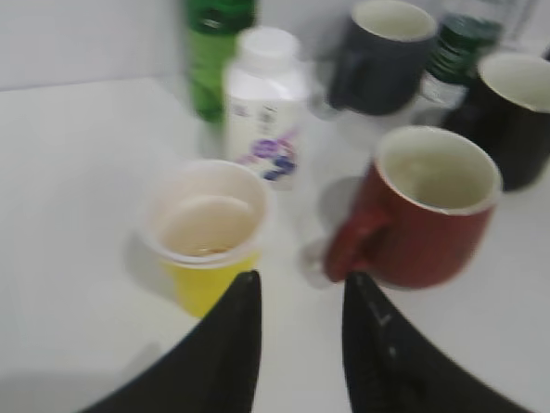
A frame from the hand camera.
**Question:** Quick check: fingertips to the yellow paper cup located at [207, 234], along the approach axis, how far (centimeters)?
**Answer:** Looks like 15 cm.

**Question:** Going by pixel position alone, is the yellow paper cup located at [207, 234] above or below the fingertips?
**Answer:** The yellow paper cup located at [207, 234] appears above the fingertips in the picture.

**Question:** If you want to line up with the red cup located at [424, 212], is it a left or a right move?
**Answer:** Hmm, right.

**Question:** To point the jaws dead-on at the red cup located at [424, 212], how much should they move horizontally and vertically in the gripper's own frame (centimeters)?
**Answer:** The alignment correction needed for the red cup located at [424, 212] in the gripper's own frame is 7 cm to the right and 3 cm down.

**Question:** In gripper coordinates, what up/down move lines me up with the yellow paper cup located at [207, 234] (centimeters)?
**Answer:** The up/down move of the end effector in its own frame that lines it up with the yellow paper cup located at [207, 234] is 6 cm down.

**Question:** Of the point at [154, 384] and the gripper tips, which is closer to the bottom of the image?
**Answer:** The point at [154, 384] is closer to the bottom edge than the gripper tips.

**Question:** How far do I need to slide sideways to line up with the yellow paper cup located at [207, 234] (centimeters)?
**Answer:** Estimate: 6 cm to the left.

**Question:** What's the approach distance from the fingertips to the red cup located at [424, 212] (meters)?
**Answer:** The red cup located at [424, 212] is 0.14 m ahead.

